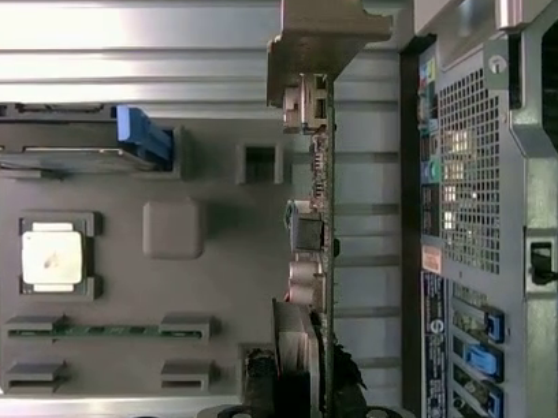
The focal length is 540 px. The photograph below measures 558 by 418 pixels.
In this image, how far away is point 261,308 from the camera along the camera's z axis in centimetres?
40.7

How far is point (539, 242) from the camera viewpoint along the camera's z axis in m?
0.249

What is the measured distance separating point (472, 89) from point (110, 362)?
31.3 cm

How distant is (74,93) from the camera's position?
405 mm

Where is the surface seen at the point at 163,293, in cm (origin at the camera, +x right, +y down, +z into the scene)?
(-8.7, 6.3, 40.3)

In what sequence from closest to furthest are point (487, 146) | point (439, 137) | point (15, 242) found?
point (487, 146)
point (439, 137)
point (15, 242)

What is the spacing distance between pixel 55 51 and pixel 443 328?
35.9cm

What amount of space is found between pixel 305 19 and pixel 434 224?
0.912 ft

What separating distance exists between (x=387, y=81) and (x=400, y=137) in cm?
4.8

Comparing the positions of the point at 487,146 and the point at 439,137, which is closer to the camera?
the point at 487,146

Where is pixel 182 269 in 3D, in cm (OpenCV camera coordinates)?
(-7.2, 4.6, 40.4)

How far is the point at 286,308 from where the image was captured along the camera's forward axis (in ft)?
0.518

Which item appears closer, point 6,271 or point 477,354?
point 477,354

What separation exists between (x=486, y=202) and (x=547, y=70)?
0.563 ft

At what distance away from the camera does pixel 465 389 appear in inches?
14.56

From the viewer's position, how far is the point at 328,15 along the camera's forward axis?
119 millimetres

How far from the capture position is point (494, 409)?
0.905ft

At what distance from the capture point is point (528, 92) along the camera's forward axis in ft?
0.859

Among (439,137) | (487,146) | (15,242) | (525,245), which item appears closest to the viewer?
(525,245)

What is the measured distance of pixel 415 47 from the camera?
0.383 metres

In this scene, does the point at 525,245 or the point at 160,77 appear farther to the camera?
the point at 160,77

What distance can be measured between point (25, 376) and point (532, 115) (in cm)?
36.3

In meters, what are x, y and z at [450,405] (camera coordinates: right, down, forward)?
(0.127, 0.146, 0.398)
